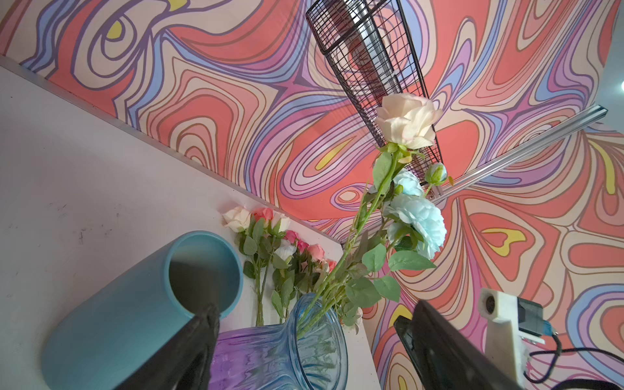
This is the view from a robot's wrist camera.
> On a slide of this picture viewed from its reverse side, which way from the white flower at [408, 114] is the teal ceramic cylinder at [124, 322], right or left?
Right.
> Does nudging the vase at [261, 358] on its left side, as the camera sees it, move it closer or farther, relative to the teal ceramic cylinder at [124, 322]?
Farther.
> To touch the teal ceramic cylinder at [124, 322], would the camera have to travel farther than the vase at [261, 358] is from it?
No.
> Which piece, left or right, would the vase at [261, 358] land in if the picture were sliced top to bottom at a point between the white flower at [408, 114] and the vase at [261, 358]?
Left.
